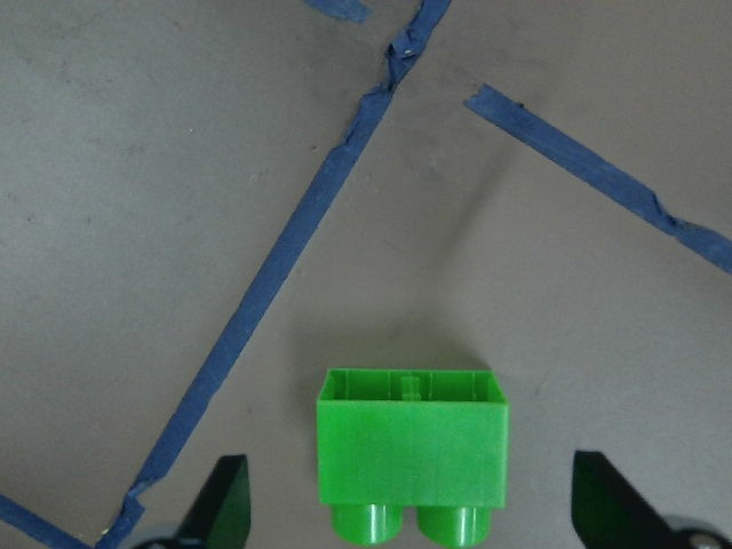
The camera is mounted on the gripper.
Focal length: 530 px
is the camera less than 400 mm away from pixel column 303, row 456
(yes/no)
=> yes
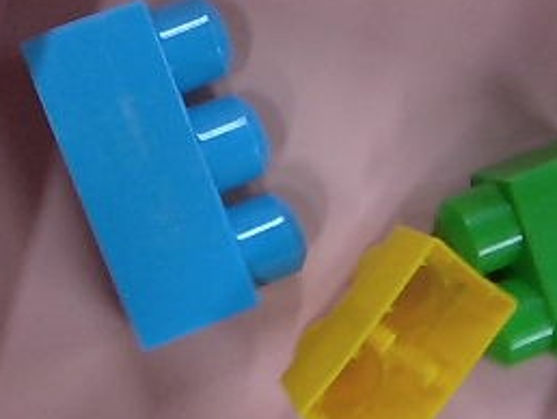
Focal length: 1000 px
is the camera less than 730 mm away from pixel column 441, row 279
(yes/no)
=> yes
